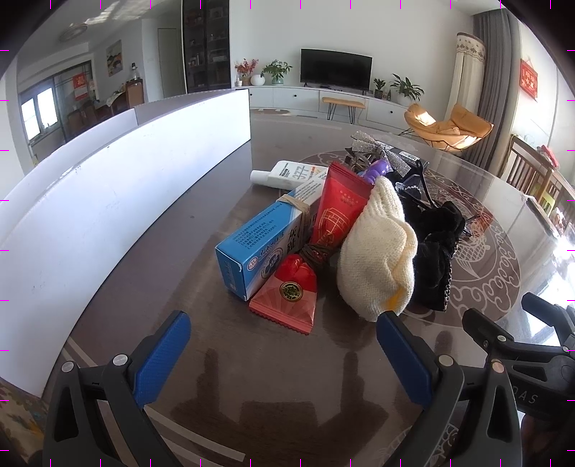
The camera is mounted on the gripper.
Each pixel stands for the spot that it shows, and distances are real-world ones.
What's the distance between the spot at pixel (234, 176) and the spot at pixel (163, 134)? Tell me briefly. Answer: Looks like 110mm.
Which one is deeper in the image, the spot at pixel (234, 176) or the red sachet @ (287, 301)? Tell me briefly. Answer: My answer is the spot at pixel (234, 176).
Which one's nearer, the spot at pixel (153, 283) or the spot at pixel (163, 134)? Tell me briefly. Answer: The closer one is the spot at pixel (153, 283).
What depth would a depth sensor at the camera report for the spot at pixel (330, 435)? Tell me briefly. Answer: It's 88mm away.
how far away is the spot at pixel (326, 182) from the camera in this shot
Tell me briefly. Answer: 151mm, roughly.
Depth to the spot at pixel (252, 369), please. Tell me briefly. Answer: Somewhere near 117mm.
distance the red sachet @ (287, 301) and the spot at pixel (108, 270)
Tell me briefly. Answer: Just about 165mm.
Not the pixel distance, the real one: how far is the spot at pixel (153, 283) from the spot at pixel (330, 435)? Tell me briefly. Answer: About 166mm.
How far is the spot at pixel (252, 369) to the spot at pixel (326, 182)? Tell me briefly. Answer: I get 134mm.
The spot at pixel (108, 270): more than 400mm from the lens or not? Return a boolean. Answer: false
